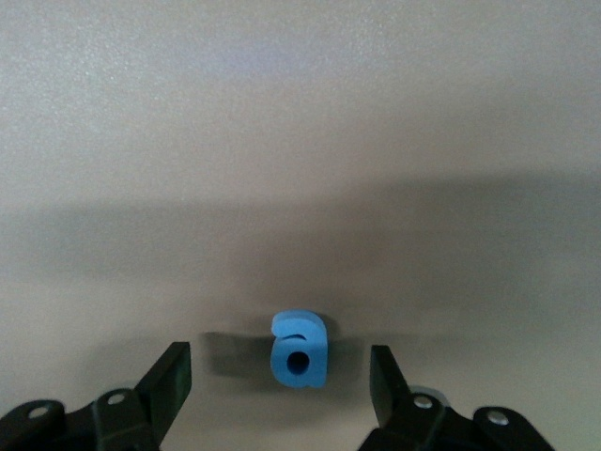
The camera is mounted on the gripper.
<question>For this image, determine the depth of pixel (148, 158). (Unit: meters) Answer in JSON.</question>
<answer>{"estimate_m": 0.138}</answer>
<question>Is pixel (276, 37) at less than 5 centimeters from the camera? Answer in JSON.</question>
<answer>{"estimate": false}</answer>
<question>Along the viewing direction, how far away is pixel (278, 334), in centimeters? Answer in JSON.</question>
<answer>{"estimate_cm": 14.7}</answer>
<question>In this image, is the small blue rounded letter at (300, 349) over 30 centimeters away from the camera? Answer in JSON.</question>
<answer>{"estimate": false}</answer>
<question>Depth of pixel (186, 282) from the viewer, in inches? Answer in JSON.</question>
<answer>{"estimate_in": 5.9}</answer>
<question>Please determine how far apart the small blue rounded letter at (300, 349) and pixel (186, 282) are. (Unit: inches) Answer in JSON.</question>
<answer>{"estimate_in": 2.1}</answer>
